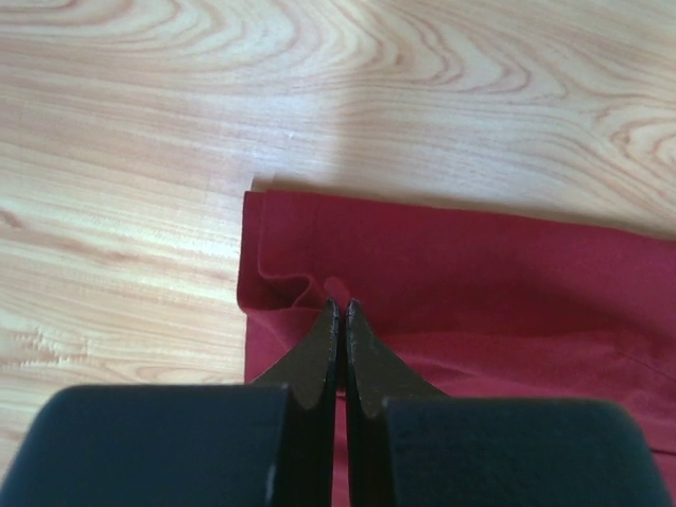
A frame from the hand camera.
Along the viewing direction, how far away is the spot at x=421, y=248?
It's 211 millimeters away.
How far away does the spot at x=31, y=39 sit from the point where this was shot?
The camera is 177 millimeters from the spot at x=31, y=39.
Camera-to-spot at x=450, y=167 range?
About 195 millimeters.
